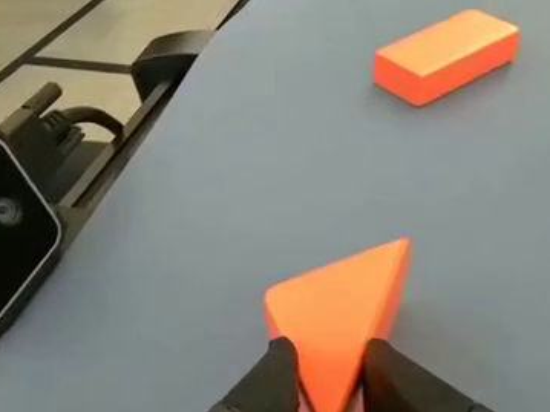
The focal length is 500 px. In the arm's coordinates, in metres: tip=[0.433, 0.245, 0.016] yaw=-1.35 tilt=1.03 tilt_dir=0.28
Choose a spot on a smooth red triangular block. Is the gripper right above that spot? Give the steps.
Smooth red triangular block: at (340, 316)
Going straight down, the gripper lands at: (328, 358)
Error right in the image ≈ 0.003 m
Error up in the image ≈ 0.006 m
Image right, in the arm's axes = (cos(yaw), sin(yaw)) = (cos(-1.35), sin(-1.35)) = (0.219, -0.976)
Image up, in the arm's axes = (-sin(yaw), cos(yaw)) = (0.976, 0.219)
Move = error right · image right + error up · image up = 0.003 · (0.219, -0.976) + 0.006 · (0.976, 0.219) = (0.007, -0.002) m
Target = tip + move = (0.433, 0.245) + (0.007, -0.002) = (0.440, 0.243) m
Length of the move = √(0.007² + (-0.002)²) = 0.007 m
Lined up (within 0.02 m)? 0.007 < 0.02, so yes
